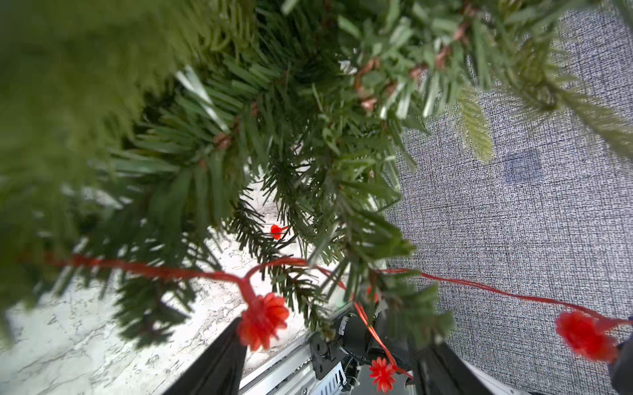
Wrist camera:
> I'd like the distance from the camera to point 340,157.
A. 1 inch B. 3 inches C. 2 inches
B
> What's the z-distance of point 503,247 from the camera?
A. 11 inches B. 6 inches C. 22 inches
C
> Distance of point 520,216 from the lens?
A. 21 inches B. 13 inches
A
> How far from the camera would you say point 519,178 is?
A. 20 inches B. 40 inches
A
